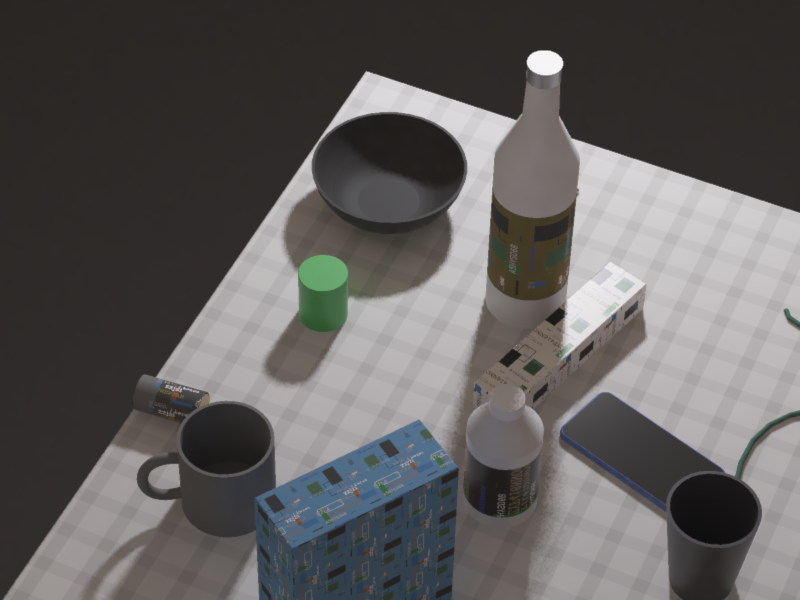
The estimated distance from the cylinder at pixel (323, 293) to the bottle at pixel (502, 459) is one foot.
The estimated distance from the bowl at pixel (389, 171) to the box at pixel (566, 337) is one foot.
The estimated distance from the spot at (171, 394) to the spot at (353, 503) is one foot.
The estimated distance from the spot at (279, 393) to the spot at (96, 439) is four feet.
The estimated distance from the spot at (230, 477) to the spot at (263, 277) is one foot.
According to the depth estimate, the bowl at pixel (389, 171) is eight feet from the camera.
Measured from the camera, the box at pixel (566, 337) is seven feet away.
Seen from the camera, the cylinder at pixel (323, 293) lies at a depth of seven feet.
